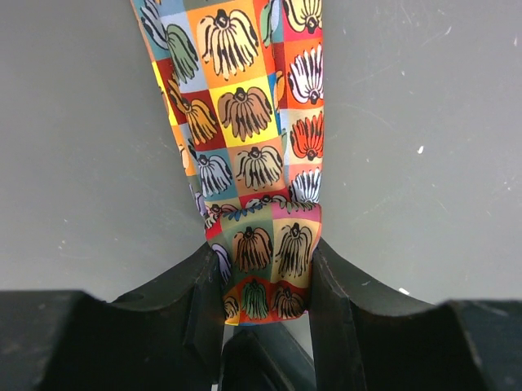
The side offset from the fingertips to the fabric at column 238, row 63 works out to 0.3 inches left.
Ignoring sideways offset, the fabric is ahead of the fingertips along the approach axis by 0.3 inches.
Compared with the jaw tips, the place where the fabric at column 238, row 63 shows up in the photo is higher.
